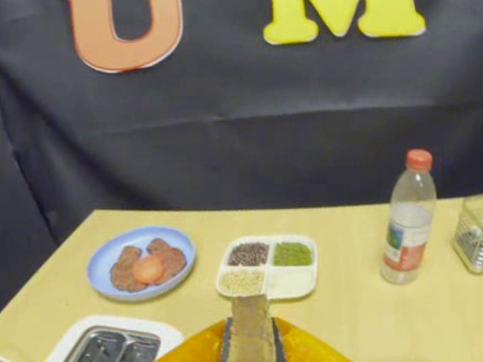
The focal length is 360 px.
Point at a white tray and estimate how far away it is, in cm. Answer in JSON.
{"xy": [287, 282], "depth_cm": 49.2}
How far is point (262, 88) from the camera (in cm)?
75.2
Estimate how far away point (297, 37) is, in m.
0.714
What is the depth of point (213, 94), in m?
0.760
